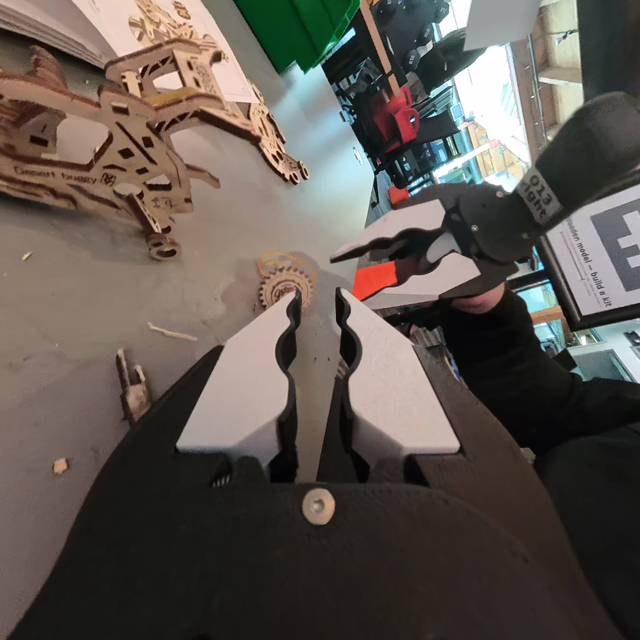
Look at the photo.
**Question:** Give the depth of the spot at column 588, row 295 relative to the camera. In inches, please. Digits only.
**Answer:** 19.6

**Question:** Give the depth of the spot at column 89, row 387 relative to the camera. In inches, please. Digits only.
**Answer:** 3.7

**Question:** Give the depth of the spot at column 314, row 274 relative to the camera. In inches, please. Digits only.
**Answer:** 9.7

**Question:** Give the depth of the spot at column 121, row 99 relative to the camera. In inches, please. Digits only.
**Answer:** 3.0

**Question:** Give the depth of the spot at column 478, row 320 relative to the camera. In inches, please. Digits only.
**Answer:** 11.7

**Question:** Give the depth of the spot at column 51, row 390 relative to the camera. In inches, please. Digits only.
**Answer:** 3.3

